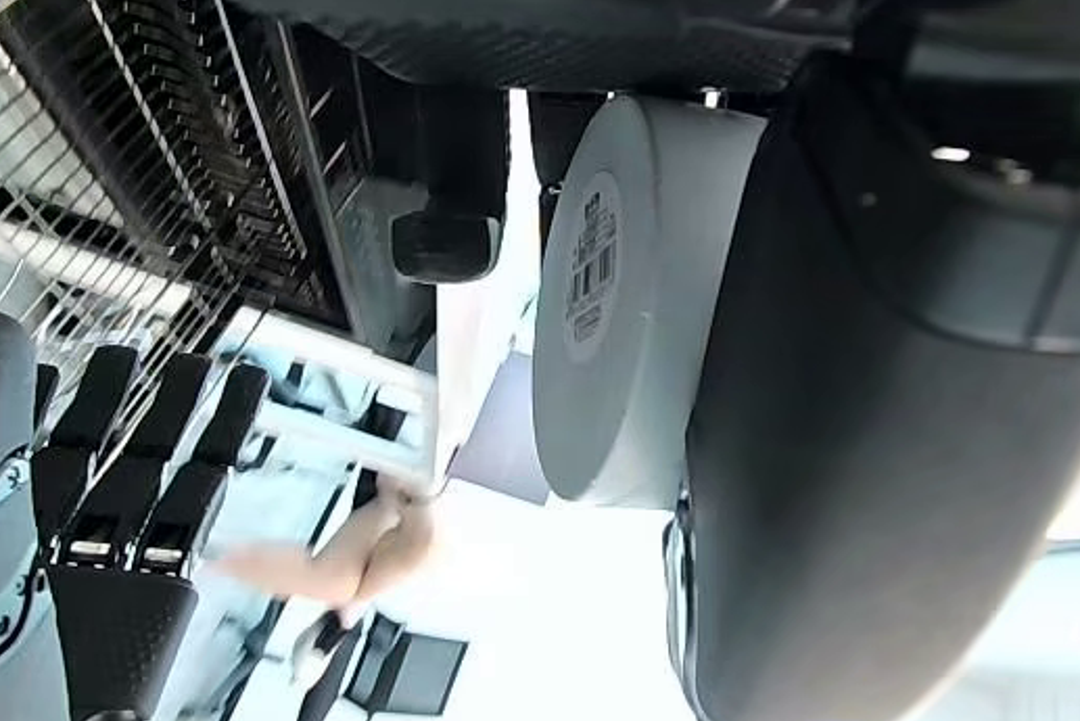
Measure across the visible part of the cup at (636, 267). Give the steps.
Actual span ≈ 5.6 cm
Endpoints: (581, 502), (675, 101)
Apparent span = √((675 - 581)² + (502 - 101)²) = 412 px
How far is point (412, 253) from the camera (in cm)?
13.5
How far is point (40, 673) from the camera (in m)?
0.127
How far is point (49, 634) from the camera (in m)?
0.129
